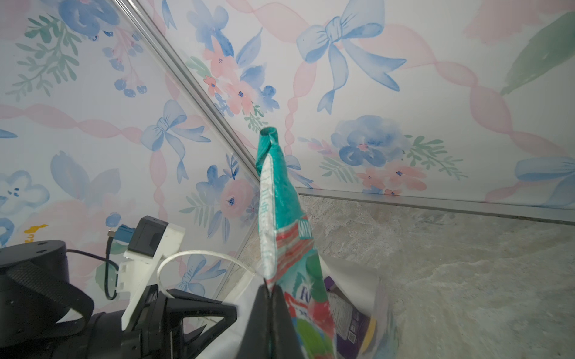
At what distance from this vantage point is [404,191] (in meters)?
0.519

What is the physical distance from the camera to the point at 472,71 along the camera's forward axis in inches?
12.06

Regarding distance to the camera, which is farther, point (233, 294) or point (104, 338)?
point (233, 294)

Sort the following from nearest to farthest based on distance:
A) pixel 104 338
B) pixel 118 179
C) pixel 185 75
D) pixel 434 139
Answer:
pixel 104 338, pixel 434 139, pixel 118 179, pixel 185 75

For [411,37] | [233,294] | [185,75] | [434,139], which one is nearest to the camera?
[233,294]

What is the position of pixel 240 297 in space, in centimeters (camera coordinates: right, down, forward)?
(-5.7, 13.2, 23.9)

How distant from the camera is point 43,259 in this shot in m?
0.151

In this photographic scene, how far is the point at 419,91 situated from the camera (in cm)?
35.1

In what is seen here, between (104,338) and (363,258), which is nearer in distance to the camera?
(104,338)

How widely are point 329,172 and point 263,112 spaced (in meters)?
0.240

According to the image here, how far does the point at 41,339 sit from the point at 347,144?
0.522 metres

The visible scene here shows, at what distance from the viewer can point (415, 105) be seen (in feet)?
1.209

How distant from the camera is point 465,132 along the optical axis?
36.7 cm

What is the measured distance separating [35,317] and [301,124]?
0.489 metres

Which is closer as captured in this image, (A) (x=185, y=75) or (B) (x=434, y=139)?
(B) (x=434, y=139)

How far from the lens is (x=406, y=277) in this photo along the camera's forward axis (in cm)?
40.5

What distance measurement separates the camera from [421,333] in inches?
13.67

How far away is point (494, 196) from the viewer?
42.7cm

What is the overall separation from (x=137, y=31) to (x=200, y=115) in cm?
22.3

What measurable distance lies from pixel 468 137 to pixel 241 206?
60.9cm

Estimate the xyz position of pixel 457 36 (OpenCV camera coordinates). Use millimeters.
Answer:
(218, -174, 287)

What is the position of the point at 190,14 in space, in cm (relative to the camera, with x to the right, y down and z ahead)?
(-20.7, -32.6, 41.7)

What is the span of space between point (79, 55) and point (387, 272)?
2.447 feet
